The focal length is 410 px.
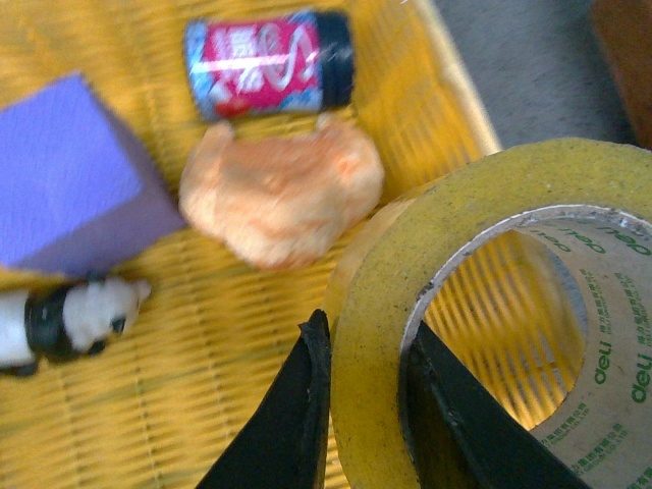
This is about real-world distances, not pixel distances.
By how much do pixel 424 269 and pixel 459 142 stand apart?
0.376ft

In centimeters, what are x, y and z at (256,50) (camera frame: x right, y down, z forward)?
(-3.2, -9.3, 18.8)

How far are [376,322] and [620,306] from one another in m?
0.08

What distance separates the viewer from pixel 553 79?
0.26 meters

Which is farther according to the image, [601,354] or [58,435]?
[58,435]

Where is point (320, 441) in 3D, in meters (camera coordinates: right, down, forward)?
(-0.001, 0.030, 0.063)

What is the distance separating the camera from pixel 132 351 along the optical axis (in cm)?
20.1

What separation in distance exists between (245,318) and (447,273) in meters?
0.14

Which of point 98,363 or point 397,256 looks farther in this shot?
point 98,363

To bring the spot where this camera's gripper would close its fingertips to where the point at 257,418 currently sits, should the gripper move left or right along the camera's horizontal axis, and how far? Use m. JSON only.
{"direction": "left", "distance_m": 0.021}

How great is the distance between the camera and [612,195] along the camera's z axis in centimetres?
8.8

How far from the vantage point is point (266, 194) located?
0.557 feet

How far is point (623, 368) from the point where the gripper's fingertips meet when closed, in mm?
80

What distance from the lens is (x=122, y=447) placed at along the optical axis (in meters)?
0.19

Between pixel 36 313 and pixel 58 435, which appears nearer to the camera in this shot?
pixel 36 313

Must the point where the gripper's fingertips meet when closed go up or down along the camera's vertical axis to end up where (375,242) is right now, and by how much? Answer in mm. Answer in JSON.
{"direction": "up", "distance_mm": 20}

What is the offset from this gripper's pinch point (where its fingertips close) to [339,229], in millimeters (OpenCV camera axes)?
(-4, -28, 79)

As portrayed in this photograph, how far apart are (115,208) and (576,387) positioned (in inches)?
6.81

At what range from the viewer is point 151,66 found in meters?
0.22

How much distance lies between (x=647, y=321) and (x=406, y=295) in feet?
0.25

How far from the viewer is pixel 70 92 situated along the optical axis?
157 millimetres

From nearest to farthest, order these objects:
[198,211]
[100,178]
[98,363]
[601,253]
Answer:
[601,253] < [100,178] < [198,211] < [98,363]

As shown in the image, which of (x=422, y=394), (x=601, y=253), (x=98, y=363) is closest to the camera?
(x=422, y=394)

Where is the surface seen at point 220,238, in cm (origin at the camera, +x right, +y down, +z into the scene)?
(-4.7, -0.5, 18.0)

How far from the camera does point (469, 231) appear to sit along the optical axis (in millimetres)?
87

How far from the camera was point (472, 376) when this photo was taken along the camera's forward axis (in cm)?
7.7

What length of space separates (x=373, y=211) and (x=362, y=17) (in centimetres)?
10.4
